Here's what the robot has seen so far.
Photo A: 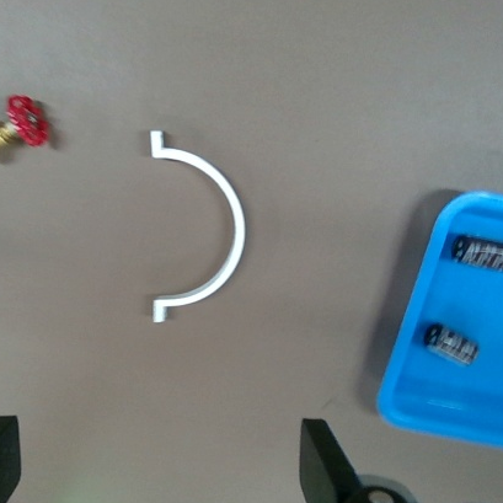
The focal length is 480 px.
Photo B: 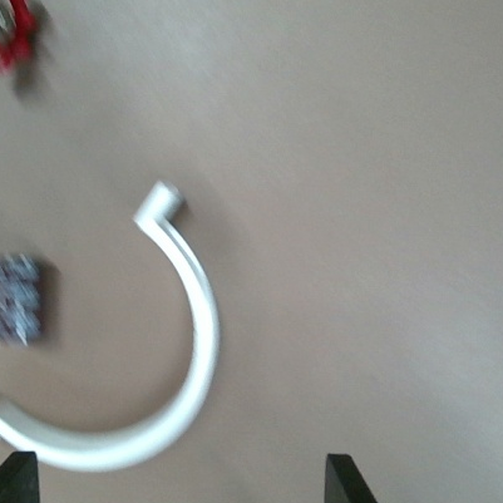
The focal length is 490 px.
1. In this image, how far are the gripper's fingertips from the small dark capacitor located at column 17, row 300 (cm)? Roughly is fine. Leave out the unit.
16
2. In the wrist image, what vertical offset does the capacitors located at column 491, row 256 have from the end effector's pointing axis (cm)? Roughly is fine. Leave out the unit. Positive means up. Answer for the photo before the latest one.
4
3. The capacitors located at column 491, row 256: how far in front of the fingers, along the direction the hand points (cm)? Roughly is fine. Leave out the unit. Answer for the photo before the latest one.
31
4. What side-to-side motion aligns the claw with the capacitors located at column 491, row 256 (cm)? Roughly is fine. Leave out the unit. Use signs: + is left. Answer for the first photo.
-31
